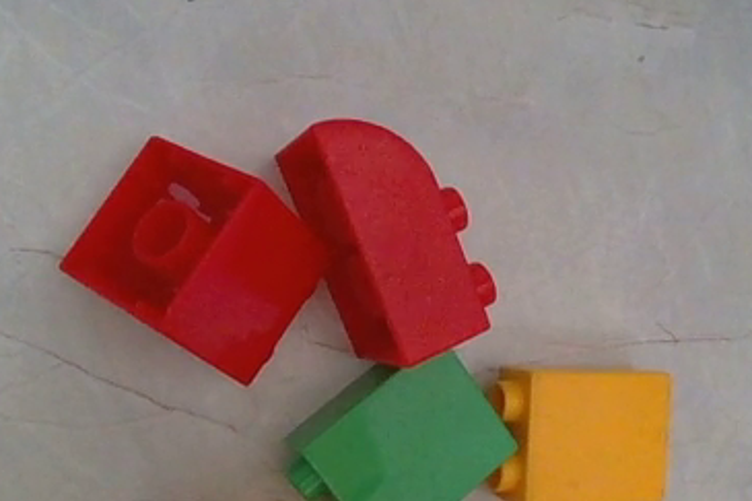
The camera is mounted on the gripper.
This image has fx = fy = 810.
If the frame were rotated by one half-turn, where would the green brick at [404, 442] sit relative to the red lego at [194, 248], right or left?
Left.

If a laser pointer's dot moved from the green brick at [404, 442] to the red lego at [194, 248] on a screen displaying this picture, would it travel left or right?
Left.

